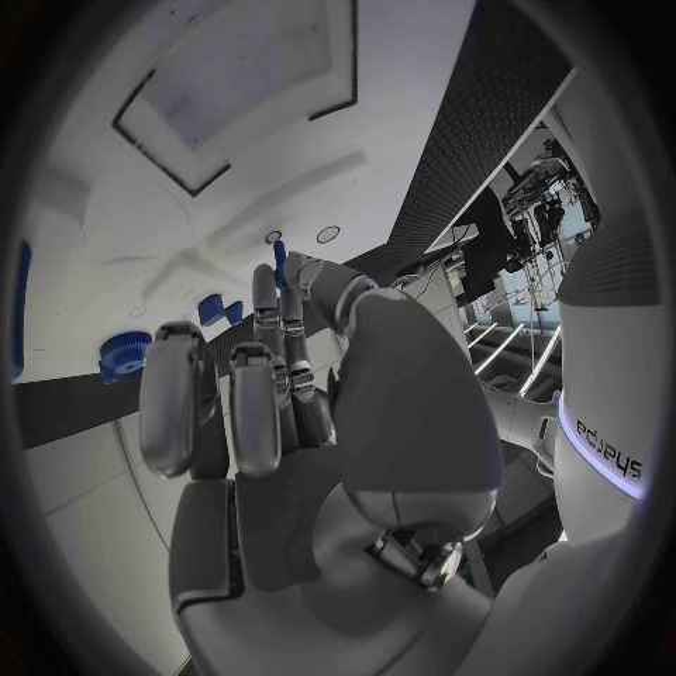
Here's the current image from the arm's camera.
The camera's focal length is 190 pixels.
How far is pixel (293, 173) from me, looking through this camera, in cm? 8.7
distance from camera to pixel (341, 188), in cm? 11.6
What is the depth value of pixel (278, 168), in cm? 8.0
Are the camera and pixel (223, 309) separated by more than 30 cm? Nope
